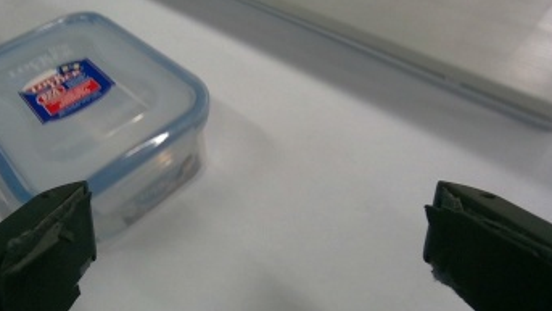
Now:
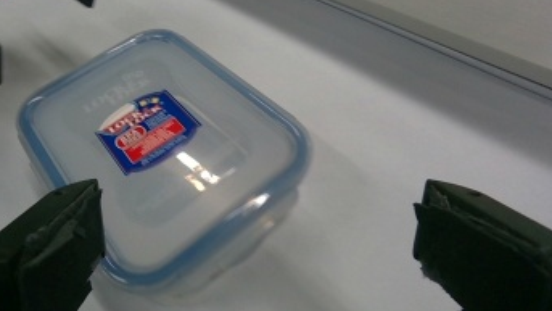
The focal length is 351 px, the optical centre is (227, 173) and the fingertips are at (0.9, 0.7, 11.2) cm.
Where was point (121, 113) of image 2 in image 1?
[44, 77]
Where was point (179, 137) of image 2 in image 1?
[94, 94]
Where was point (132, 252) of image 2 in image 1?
[42, 182]
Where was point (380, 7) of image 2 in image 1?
[287, 3]
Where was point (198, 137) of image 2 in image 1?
[112, 93]
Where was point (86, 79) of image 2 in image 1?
[14, 51]
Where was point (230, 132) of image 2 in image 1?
[140, 89]
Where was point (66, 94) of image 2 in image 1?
out of view
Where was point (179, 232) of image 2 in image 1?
[87, 165]
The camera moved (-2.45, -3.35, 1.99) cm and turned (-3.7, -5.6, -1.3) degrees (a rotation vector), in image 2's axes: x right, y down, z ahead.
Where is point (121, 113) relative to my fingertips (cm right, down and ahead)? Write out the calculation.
Same point in image 1: (44, 77)
Lens distortion: small
With the camera's turn undone = (44, 77) rotated by (3.7, 5.6, 1.3) degrees = (85, 53)
Parallax in y = 53 − 113 = -60 px
Pixels from centre = 53 − 173 = -120 px
Depth = (focal length × move down − pixels from centre × move ahead) ÷ parallax = (351 × (-3.35) − (-120) × 1.99) ÷ (-60) = (-1175.85 − (-238.8)) ÷ (-60) = -937.05 ÷ (-60) = 15.6 cm
Right of the camera = (x − centre x) × depth ÷ focal length = (121 − 227) × 15.6 ÷ 351 = -4.7 cm
Down from the camera = (y − centre y) × depth ÷ focal length = (113 − 173) × 15.6 ÷ 351 = -2.7 cm
Offset = (right, down, depth) − fingertips = (-4.7, -2.7, 15.6) − (0.9, 0.7, 11.2) = (-5.6, -3.4, 4.4) cm
Between the fingers? no
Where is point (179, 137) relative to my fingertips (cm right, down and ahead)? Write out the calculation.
Same point in image 1: (94, 94)
Lens distortion: small
With the camera's turn undone = (94, 94) rotated by (3.7, 5.6, 1.3) degrees = (132, 70)
Parallax in y = 70 − 137 = -67 px
Pixels from centre = 70 − 173 = -103 px
Depth = (focal length × move down − pixels from centre × move ahead) ÷ parallax = (351 × (-3.35) − (-103) × 1.99) ÷ (-67) = (-1175.85 − (-204.97)) ÷ (-67) = -970.88 ÷ (-67) = 14.5 cm
Right of the camera = (x − centre x) × depth ÷ focal length = (179 − 227) × 14.5 ÷ 351 = -2.0 cm
Down from the camera = (y − centre y) × depth ÷ focal length = (137 − 173) × 14.5 ÷ 351 = -1.5 cm
Offset = (right, down, depth) − fingertips = (-2.0, -1.5, 14.5) − (0.9, 0.7, 11.2) = (-2.9, -2.2, 3.3) cm
Between the fingers? no
